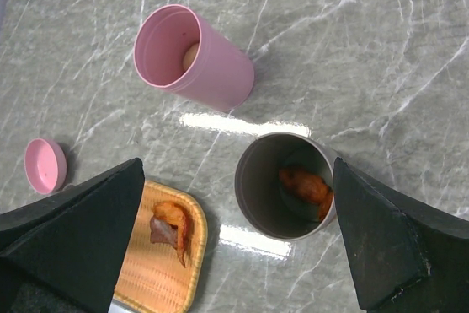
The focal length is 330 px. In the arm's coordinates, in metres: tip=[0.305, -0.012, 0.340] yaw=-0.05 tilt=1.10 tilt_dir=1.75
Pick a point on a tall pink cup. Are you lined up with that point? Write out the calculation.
Tall pink cup: at (218, 80)
Where the gripper would land if lowered straight down: (345, 178)
Error right in the picture ≈ -0.145 m
Error up in the picture ≈ 0.127 m
Picture right, in the arm's axes = (cos(yaw), sin(yaw)) = (cos(-0.05), sin(-0.05)) = (0.999, -0.050)
Picture up, in the arm's axes = (-sin(yaw), cos(yaw)) = (0.050, 0.999)
Move = error right × picture right + error up × picture up = -0.145 × (0.999, -0.050) + 0.127 × (0.050, 0.999) = (-0.139, 0.134) m
Target = tip + move = (0.305, -0.012) + (-0.139, 0.134) = (0.166, 0.122) m
Distance to move = √((-0.139)² + 0.134²) = 0.193 m
Lined up (within 0.02 m)? 0.193 ≥ 0.02, so no
